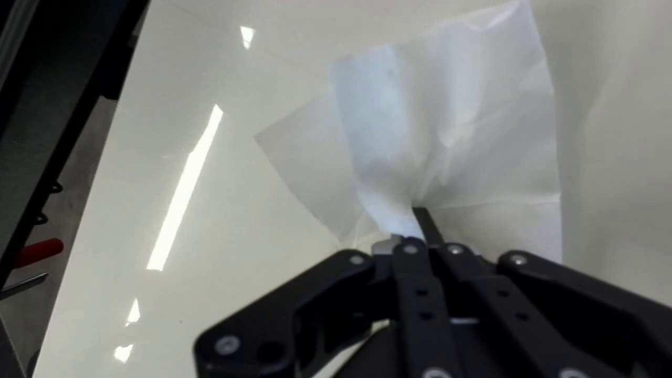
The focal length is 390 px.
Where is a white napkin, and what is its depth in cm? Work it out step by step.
Location: (426, 133)
Edge pixels: (261, 147), (555, 129)
Size in pixels = √((555 - 261)² + (147 - 129)²) = 295 px
True size ≈ 13.1 cm
Distance from the camera = focal length × true size / size in pixels = 390 × 13.1 / 295 = 17.3 cm
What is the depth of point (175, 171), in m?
0.20
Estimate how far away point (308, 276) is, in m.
0.11
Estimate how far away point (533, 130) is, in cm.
16.1
